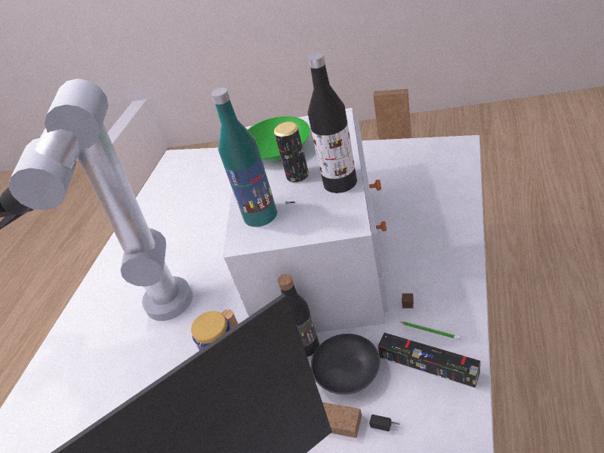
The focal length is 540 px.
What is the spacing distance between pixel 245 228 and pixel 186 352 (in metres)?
0.37

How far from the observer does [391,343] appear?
45.37 inches

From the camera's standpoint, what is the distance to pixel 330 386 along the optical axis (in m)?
1.14

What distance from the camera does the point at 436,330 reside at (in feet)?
3.94

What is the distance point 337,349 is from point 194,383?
0.57 metres

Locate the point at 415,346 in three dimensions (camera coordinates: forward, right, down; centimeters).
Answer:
(113.7, 23.9, 25.1)

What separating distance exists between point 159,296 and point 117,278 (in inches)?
9.82

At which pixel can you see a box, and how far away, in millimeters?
[343,419], 1069 millimeters

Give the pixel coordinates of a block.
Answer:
(408, 300)

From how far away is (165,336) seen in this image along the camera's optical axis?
1.35 metres

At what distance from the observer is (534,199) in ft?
8.64

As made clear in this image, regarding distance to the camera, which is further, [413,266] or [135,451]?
[413,266]

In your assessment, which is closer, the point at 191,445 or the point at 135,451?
the point at 135,451

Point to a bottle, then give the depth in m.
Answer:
[300, 314], 1.134 m

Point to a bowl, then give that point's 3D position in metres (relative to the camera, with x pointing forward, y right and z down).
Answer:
(345,364), at (1.187, 0.095, 0.302)

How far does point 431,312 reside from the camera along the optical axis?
1.25 meters

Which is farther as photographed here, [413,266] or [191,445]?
[413,266]

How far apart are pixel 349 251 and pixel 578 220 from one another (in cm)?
181.9

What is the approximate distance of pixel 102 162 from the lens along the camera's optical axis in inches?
43.27

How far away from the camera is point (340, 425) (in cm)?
106.1

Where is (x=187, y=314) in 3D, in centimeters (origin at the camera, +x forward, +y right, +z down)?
(139.3, -29.4, 22.6)
